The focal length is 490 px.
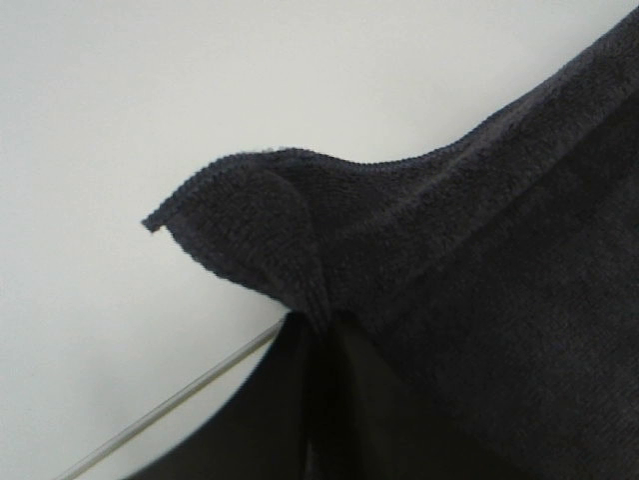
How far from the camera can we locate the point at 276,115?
0.871 ft

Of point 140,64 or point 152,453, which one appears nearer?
point 152,453

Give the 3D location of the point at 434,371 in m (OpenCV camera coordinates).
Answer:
(0.041, 0.053, 0.172)

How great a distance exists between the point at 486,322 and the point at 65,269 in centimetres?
19.0

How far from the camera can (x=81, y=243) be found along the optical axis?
0.242m

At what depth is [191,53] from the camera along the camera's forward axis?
314mm

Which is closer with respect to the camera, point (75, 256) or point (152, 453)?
point (152, 453)

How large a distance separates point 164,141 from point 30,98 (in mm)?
118

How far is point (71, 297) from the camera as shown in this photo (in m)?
0.225

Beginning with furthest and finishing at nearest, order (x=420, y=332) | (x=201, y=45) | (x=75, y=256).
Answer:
1. (x=201, y=45)
2. (x=75, y=256)
3. (x=420, y=332)

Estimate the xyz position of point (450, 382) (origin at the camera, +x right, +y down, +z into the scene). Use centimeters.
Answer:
(4.6, 5.7, 17.1)

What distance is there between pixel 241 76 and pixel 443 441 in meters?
0.258

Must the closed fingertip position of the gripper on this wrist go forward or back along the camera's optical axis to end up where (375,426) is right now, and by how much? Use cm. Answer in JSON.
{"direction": "back", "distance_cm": 4.9}

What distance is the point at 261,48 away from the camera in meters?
0.302

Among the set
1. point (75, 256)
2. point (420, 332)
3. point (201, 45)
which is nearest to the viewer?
point (420, 332)

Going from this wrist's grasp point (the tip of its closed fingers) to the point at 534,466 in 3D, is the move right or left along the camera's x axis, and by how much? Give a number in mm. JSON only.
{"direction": "right", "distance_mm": 69}

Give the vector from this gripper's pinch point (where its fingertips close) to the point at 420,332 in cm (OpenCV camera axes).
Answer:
(3.7, 0.9, 5.7)

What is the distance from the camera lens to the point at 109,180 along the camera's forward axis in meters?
0.264

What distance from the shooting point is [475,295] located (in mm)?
184

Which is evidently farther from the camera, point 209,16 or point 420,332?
point 209,16

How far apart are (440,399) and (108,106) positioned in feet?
0.820

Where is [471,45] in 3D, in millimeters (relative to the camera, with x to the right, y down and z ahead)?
(81, -91, 262)

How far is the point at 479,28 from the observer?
269mm

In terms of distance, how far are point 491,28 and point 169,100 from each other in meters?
0.185

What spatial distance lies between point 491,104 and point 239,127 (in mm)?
129

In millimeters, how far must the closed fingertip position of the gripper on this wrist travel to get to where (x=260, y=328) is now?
81

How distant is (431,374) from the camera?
0.172 metres
